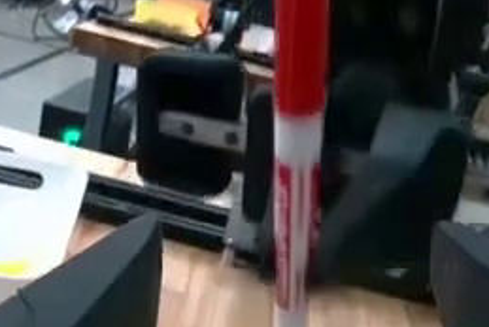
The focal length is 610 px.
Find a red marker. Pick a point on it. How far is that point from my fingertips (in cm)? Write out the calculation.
Where the fingertips would meet: at (309, 251), depth ≈ 11.0 cm
Red marker: at (297, 129), depth ≈ 14.0 cm
Forward = object depth - fingertip depth = 14.0 - 11.0 = 3.0 cm
Right of the fingertips ≈ 0.0 cm
Down from the fingertips ≈ -2.2 cm
Total distance = √(forward² + right² + down²) = √(3.0² + 0.0² + (-2.2)²) = 3.7 cm
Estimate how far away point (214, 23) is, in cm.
171.6
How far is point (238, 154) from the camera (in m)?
0.257
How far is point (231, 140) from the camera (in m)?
0.251
